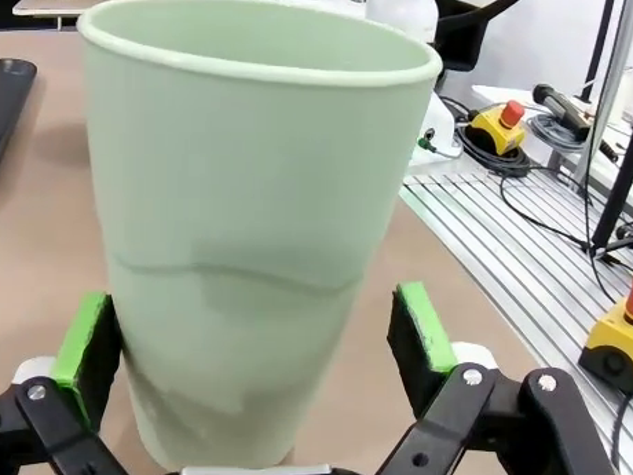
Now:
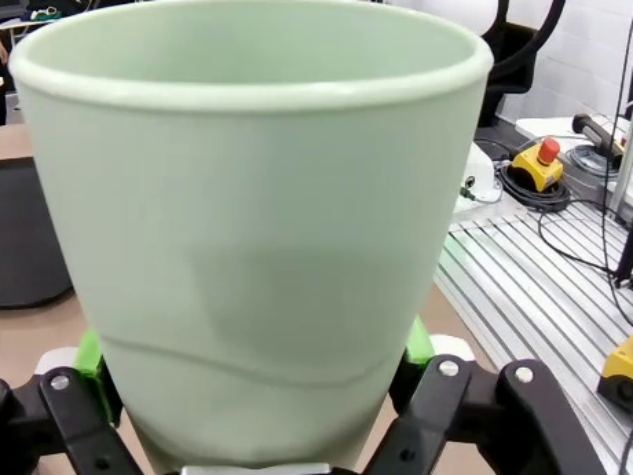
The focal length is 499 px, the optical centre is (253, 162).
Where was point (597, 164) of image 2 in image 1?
[560, 135]
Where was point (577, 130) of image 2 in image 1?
[538, 100]
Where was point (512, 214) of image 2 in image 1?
[470, 173]
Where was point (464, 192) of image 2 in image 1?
[424, 143]
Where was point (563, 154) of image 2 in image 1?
[524, 121]
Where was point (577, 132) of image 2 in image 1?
[537, 103]
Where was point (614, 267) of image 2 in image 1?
[580, 238]
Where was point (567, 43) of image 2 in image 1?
[516, 29]
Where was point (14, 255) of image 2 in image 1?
out of view
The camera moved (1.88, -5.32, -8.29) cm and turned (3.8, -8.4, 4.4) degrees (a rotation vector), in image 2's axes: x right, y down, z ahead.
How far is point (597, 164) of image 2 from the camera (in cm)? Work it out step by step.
Match in image 1: (560, 135)
Lens distortion: too large to triangulate
Estimated depth: about 82.3 cm
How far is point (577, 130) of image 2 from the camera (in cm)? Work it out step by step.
Match in image 1: (538, 100)
Lens distortion: too large to triangulate
Estimated depth: about 92.4 cm
